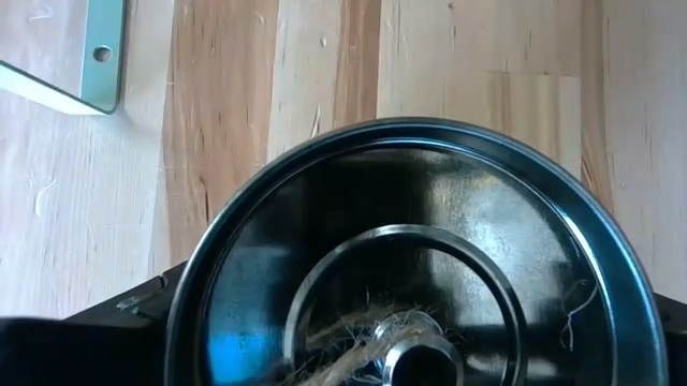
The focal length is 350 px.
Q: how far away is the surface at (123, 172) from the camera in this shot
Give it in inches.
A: approximately 4.4 inches
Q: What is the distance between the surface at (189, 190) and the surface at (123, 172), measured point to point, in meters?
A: approximately 0.022 meters
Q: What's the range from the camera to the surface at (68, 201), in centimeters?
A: approximately 11.2 centimeters
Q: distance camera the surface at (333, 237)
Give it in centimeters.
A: approximately 7.7 centimeters
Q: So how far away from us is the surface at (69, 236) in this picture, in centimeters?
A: approximately 11.1 centimeters
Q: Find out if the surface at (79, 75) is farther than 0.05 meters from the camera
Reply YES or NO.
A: YES
